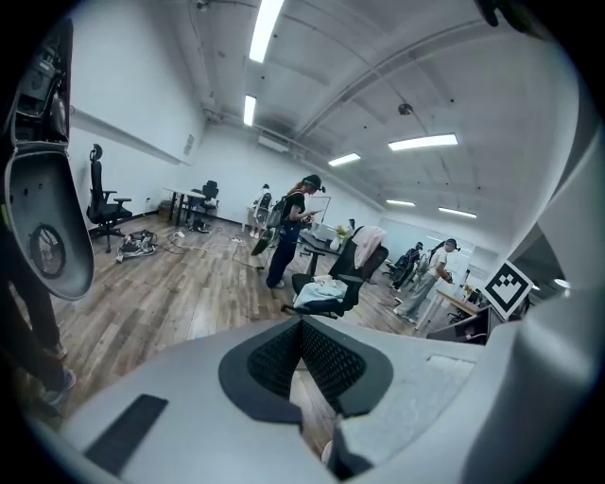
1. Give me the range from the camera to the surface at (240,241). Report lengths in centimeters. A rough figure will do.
322 centimeters
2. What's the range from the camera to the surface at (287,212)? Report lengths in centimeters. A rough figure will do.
168 centimeters
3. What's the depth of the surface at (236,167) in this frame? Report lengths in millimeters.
4264 millimeters
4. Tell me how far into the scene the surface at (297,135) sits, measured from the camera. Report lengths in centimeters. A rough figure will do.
386 centimeters
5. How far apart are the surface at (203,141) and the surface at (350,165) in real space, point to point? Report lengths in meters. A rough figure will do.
5.39 meters
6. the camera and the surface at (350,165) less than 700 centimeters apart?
yes
